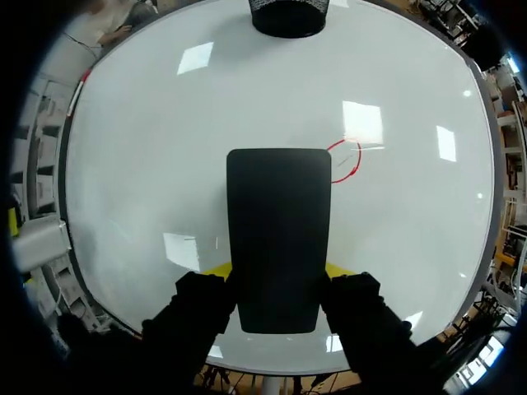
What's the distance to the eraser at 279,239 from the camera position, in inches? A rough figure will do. Close to 3 inches.
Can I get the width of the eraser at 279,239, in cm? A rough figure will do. About 5 centimeters across.
